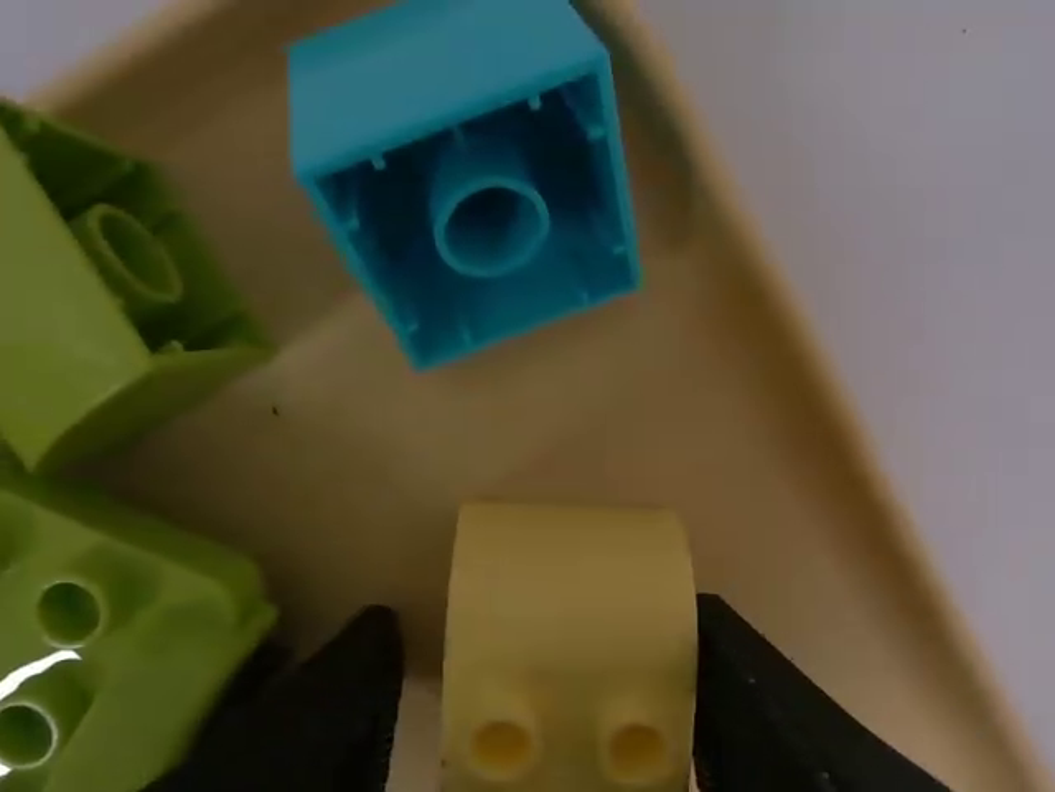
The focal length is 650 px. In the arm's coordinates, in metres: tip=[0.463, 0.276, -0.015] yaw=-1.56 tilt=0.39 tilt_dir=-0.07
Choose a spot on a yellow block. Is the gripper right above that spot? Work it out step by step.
Yellow block: pixel (571, 634)
Going straight down, the gripper lands at: (544, 635)
Error right in the image ≈ 0.003 m
Error up in the image ≈ 0.005 m
Image right, in the arm's axes = (cos(yaw), sin(yaw)) = (cos(-1.56), sin(-1.56)) = (0.011, -1.000)
Image up, in the arm's axes = (-sin(yaw), cos(yaw)) = (1.000, 0.011)
Move = error right × image right + error up × image up = 0.003 × (0.011, -1.000) + 0.005 × (1.000, 0.011) = (0.005, -0.003) m
New position = tip + move = (0.463, 0.276) + (0.005, -0.003) = (0.468, 0.273) m
Distance to move = √(0.005² + (-0.003)²) = 0.006 m
Lined up (within 0.02 m)? 0.006 < 0.02, so yes
